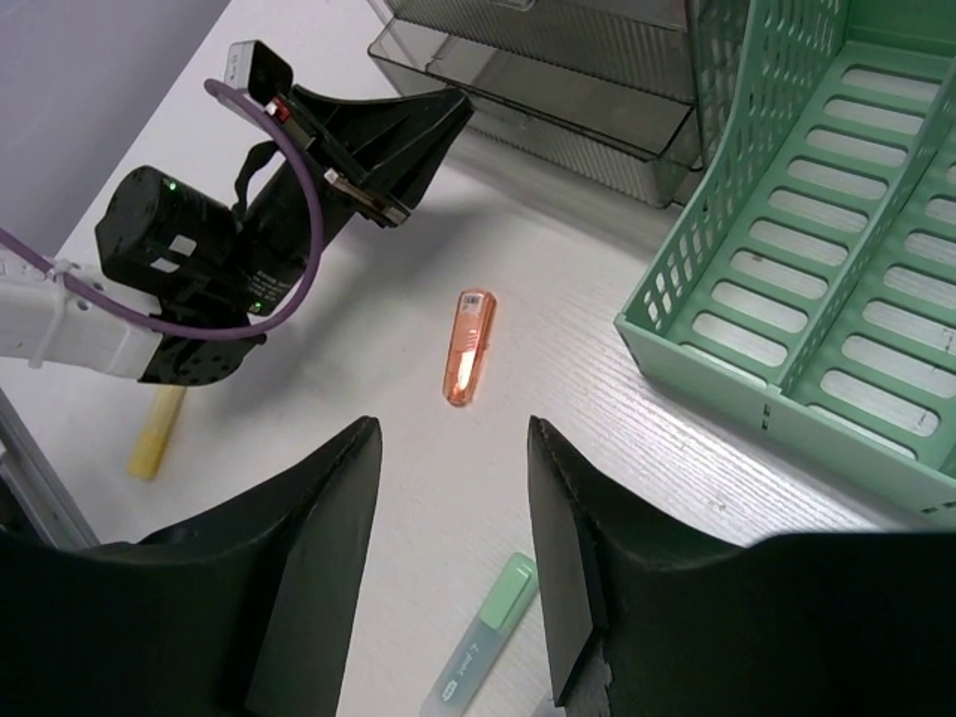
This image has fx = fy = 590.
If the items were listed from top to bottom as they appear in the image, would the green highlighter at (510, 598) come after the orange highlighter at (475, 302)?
Yes.
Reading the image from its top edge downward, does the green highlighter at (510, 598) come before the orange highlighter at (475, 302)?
No.
